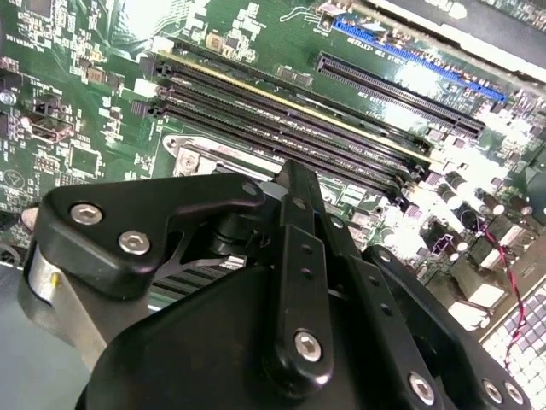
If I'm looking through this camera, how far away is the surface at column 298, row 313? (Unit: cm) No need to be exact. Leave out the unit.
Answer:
7
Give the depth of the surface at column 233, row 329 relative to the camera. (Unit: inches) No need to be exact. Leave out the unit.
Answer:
3
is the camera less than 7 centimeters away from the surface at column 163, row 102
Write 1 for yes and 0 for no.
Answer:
0
